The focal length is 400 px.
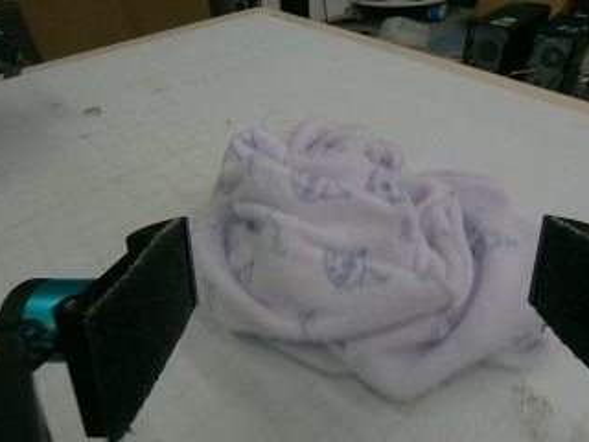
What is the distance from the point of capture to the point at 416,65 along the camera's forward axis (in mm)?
463

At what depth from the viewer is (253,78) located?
18.39 inches

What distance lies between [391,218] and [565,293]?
0.095m

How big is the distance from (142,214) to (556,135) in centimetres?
34.4

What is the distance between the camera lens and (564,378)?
0.176m

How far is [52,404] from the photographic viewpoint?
19.1 cm

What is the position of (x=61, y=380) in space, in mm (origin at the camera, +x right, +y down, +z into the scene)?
(-112, 77, 200)

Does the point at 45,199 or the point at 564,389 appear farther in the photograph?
the point at 45,199

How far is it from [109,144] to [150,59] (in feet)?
0.719

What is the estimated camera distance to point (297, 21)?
629 millimetres

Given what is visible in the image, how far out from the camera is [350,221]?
178 millimetres

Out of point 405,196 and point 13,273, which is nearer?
point 405,196

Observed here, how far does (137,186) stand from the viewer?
32.0 centimetres

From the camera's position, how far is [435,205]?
19.1 centimetres

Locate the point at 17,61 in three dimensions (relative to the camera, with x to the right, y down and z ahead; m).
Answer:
(-0.261, -0.151, 0.393)

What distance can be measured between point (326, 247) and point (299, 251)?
0.012m

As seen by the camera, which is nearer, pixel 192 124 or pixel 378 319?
pixel 378 319

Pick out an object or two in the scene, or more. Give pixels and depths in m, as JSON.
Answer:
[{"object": "cloth", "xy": [363, 267], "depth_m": 0.168}]
